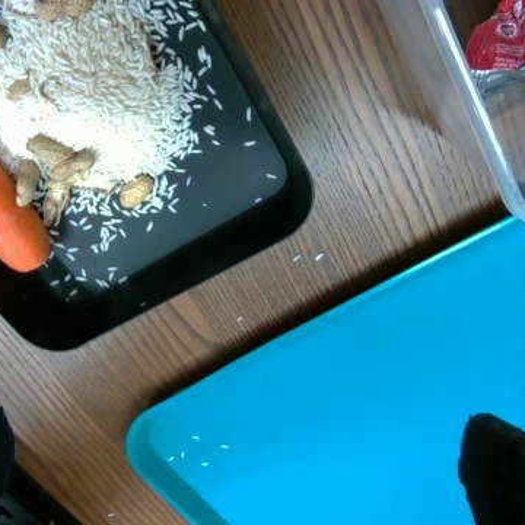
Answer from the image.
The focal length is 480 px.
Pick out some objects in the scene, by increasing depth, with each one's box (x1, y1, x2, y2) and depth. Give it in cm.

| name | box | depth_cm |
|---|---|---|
| peanut | [26, 134, 74, 168] | 25.2 |
| peanut | [16, 160, 41, 207] | 25.7 |
| peanut | [120, 175, 155, 209] | 26.9 |

